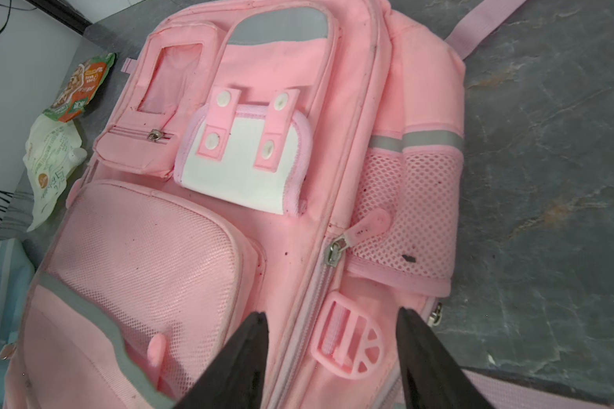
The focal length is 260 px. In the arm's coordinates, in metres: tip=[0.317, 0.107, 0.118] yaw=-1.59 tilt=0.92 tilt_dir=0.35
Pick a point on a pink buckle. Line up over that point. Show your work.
Pink buckle: pixel (347, 341)
Where the gripper would land: (376, 306)
Offset right in the picture ≈ -0.015 m
Offset up in the picture ≈ -0.015 m
Picture right, in the arm's axes = (cos(yaw), sin(yaw)) = (cos(-1.59), sin(-1.59)) = (-0.019, -1.000)
Picture up, in the arm's axes = (-sin(yaw), cos(yaw)) = (1.000, -0.019)
Move = offset right × picture right + offset up × picture up = -0.015 × (-0.019, -1.000) + (-0.015) × (1.000, -0.019) = (-0.015, 0.015) m
Target = tip + move = (0.317, 0.107) + (-0.015, 0.015) = (0.302, 0.122) m
Length of the move = √((-0.015)² + 0.015²) = 0.021 m
Already lined up (within 0.02 m)? 0.021 ≥ 0.02, so no
